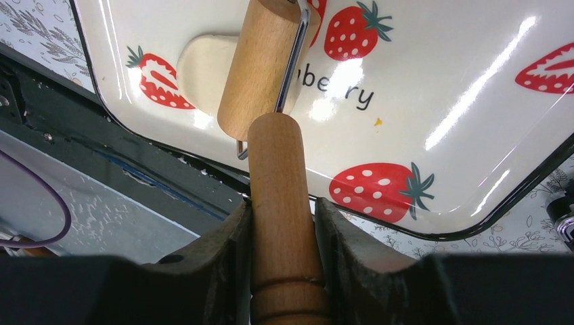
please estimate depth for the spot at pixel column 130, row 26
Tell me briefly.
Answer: Maybe 8.9 inches.
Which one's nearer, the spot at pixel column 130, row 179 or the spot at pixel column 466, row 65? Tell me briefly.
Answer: Closer: the spot at pixel column 466, row 65
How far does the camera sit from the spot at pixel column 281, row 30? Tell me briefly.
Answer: Estimated at 6.0 inches.
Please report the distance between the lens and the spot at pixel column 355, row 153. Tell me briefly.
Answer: Maybe 9.5 inches.
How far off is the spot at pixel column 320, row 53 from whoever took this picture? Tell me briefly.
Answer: About 7.9 inches from the camera.
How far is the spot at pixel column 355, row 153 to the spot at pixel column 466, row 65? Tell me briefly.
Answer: Estimated: 3.9 inches.
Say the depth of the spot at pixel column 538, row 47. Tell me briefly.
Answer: Looks like 6.4 inches.
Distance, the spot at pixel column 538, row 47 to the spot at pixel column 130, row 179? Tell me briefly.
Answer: Around 15.7 inches, point to point.
